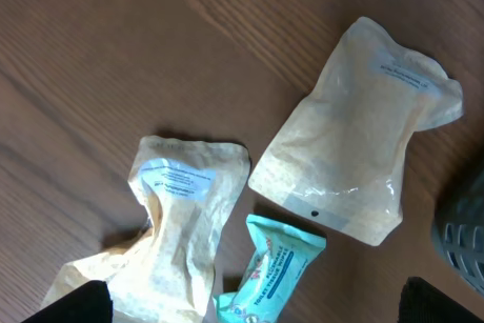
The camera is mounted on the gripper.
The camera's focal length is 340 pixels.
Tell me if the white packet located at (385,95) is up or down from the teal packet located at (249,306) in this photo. up
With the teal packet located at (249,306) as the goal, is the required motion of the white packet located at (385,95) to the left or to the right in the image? left
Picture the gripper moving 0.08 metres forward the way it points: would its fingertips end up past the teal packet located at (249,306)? no
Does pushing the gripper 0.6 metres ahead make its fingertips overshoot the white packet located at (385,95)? yes
